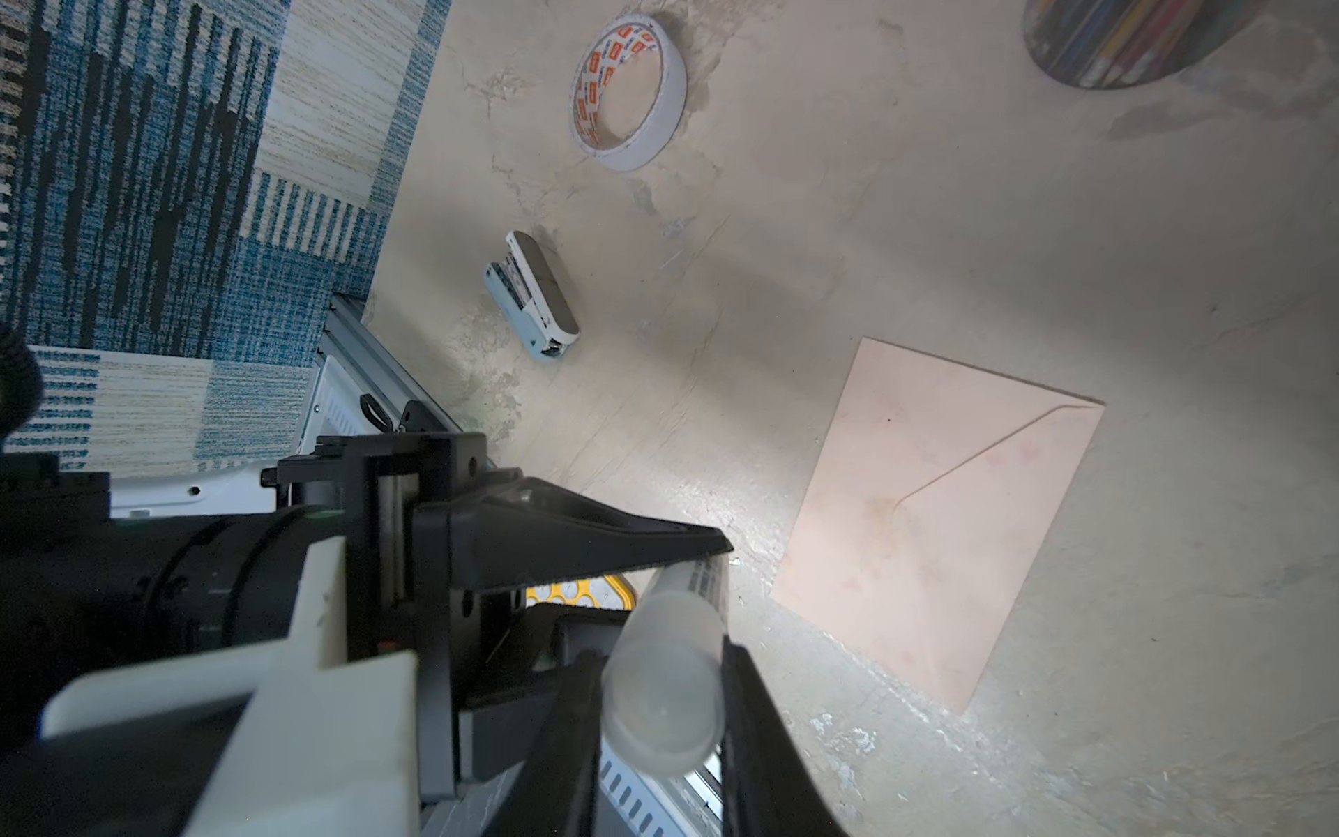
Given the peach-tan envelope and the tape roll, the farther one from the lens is the tape roll.
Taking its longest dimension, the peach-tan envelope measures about 162 mm.
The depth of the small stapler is 373 mm.
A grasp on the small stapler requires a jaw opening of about 49 mm.
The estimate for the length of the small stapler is 93 mm.
